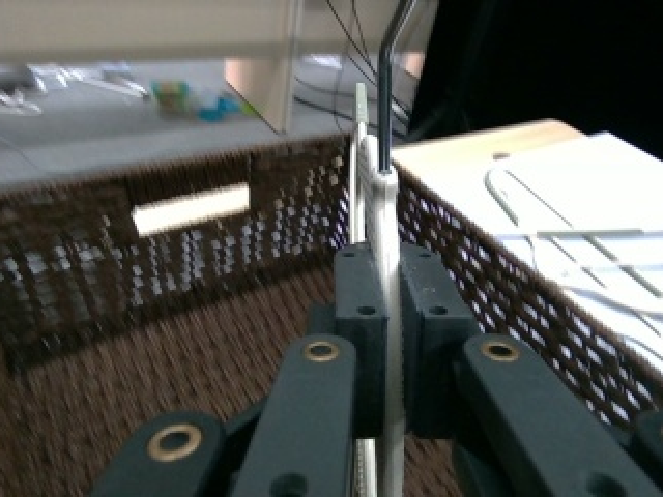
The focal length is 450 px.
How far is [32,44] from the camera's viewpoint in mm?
1306

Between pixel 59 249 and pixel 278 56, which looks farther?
pixel 278 56

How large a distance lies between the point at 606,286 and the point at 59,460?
0.471m

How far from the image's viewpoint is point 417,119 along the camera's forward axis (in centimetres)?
166.0

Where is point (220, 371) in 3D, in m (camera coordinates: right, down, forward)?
(-0.073, 0.081, 0.298)

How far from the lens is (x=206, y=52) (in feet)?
5.121

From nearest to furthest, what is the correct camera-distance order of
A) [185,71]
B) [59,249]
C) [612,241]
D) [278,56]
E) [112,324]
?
[59,249]
[112,324]
[612,241]
[278,56]
[185,71]

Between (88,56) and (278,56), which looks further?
(278,56)

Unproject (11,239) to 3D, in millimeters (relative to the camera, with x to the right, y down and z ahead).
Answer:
(-170, -5, 242)

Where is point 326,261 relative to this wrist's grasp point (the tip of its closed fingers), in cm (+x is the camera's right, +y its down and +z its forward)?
(-1.8, 0.4, 28.0)

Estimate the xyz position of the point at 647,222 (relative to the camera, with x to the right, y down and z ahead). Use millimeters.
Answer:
(400, -33, 552)

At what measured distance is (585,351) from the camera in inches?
8.91

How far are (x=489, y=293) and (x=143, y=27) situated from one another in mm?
1514

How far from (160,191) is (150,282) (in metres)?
0.072

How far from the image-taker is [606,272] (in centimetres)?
45.8

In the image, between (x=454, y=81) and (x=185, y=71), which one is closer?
(x=454, y=81)

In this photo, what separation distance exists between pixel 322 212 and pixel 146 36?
1375mm

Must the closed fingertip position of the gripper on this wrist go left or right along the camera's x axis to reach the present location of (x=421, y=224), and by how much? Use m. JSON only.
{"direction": "right", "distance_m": 0.048}

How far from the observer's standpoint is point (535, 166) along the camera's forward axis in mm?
619

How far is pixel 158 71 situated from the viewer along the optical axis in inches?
86.13

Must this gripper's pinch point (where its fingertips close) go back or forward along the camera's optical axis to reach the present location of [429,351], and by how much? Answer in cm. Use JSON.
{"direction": "back", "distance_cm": 3.5}

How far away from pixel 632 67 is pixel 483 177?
37.19 inches

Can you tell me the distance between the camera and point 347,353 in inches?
2.77

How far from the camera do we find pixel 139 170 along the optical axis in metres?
0.262

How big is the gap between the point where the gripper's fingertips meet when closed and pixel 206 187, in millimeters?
208

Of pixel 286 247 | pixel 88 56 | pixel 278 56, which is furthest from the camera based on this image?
pixel 278 56

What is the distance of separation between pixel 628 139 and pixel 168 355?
53.85 inches
